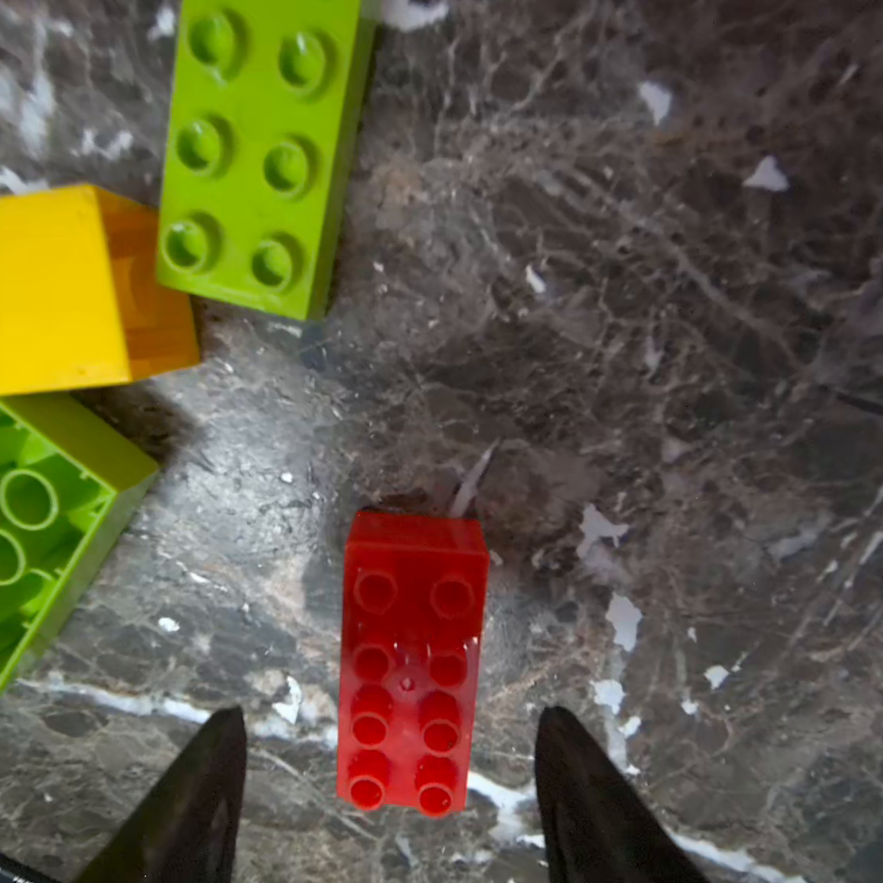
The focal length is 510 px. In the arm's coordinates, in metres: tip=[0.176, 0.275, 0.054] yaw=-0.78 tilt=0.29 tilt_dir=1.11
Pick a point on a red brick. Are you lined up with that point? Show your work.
Red brick: at (409, 666)
Spot straight below the gripper: (389, 672)
Offset right in the image ≈ 0.004 m
Offset up in the image ≈ 0.000 m
Image right, in the arm's axes = (cos(yaw), sin(yaw)) = (cos(-0.78), sin(-0.78)) = (0.711, -0.703)
Image up, in the arm's axes = (-sin(yaw), cos(yaw)) = (0.703, 0.711)
Move = offset right × image right + offset up × image up = 0.004 × (0.711, -0.703) + 0.000 × (0.703, 0.711) = (0.003, -0.003) m
Goal = tip + move = (0.176, 0.275) + (0.003, -0.003) = (0.179, 0.272) m
Distance to move = √(0.003² + (-0.003)²) = 0.004 m
Lined up (within 0.02 m)? 0.004 < 0.02, so yes
